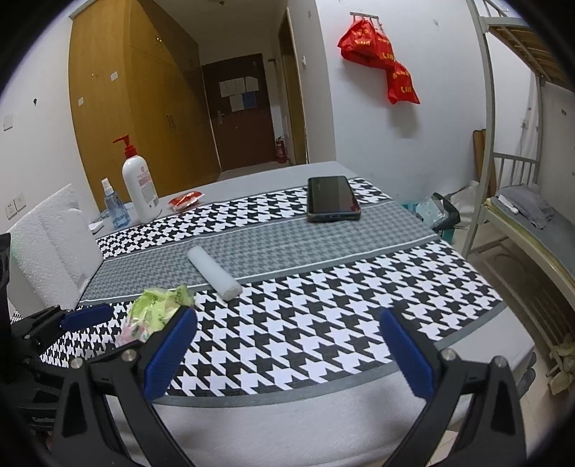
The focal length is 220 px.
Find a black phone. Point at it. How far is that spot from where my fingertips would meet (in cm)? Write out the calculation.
Where the fingertips would meet: at (289, 305), depth ≈ 12.9 cm
Black phone: at (332, 201), depth ≈ 32.5 cm
Forward = object depth - fingertip depth = 32.5 - 12.9 = 19.6 cm
Right of the fingertips ≈ 6.6 cm
Down from the fingertips ≈ -10.1 cm
Straight-line distance = √(forward² + right² + down²) = √(19.6² + 6.6² + (-10.1)²) = 23.0 cm
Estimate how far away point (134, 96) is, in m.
0.990
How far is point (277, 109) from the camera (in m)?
3.269
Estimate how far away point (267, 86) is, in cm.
300.7
